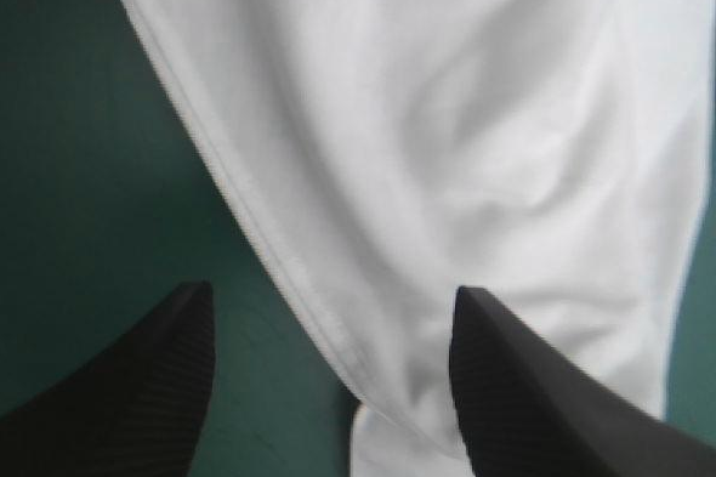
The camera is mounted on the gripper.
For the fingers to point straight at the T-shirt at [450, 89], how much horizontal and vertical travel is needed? 36 millimetres right, 32 millimetres up
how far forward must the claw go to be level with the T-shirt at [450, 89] About 77 millimetres
